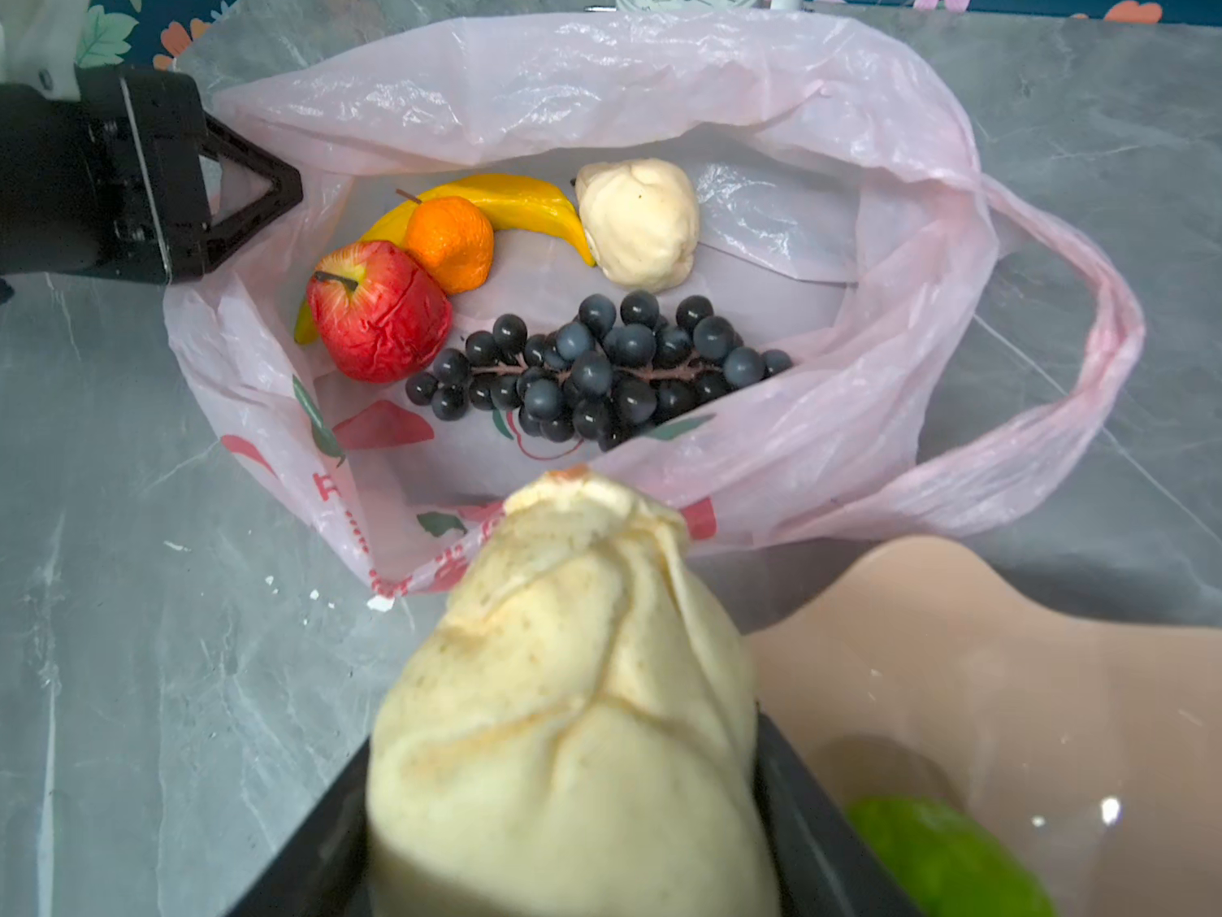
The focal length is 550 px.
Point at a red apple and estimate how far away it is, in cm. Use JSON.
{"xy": [377, 303], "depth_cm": 27.2}
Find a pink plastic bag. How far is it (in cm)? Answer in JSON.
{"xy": [816, 131], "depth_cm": 22.2}
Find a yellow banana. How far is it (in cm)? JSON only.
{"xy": [523, 202], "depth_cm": 34.8}
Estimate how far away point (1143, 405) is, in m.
0.257
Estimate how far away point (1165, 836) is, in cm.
17.3
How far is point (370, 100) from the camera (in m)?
0.251
